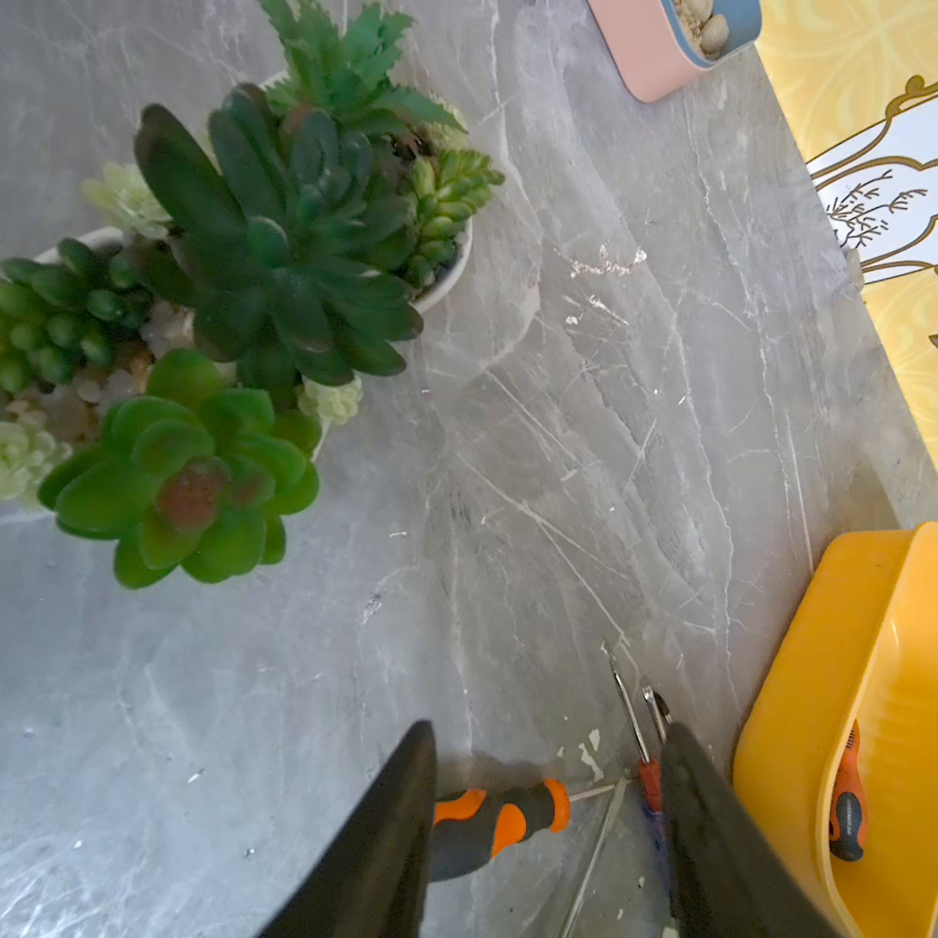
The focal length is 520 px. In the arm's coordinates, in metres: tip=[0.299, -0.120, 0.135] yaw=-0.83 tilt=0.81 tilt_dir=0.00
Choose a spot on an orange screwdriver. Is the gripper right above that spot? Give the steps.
Orange screwdriver: at (492, 819)
Where the gripper would land: (343, 622)
Offset right in the image ≈ 0.054 m
Offset up in the image ≈ -0.075 m
Image right, in the arm's axes = (cos(yaw), sin(yaw)) = (cos(-0.83), sin(-0.83)) = (0.675, -0.738)
Image up, in the arm's axes = (-sin(yaw), cos(yaw)) = (0.738, 0.675)
Move = offset right * image right + offset up * image up = 0.054 * (0.675, -0.738) + (-0.075) * (0.738, 0.675) = (-0.019, -0.090) m
New position = tip + move = (0.299, -0.120) + (-0.019, -0.090) = (0.280, -0.210) m
Length of the move = sqrt((-0.019)^2 + (-0.090)^2) = 0.092 m
Lined up (within 0.02 m)? 0.092 >= 0.02, so no
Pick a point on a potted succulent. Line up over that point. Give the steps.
Potted succulent: at (241, 284)
Where the gripper would land: (343, 622)
Offset right in the image ≈ -0.047 m
Offset up in the image ≈ 0.091 m
Image right, in the arm's axes = (cos(yaw), sin(yaw)) = (cos(-0.83), sin(-0.83)) = (0.675, -0.738)
Image up, in the arm's axes = (-sin(yaw), cos(yaw)) = (0.738, 0.675)
Move = offset right * image right + offset up * image up = -0.047 * (0.675, -0.738) + 0.091 * (0.738, 0.675) = (0.035, 0.096) m
New position = tip + move = (0.299, -0.120) + (0.035, 0.096) = (0.334, -0.024) m
Length of the move = sqrt(0.035^2 + 0.096^2) = 0.102 m
Already lined up (within 0.02 m)? 0.102 >= 0.02, so no
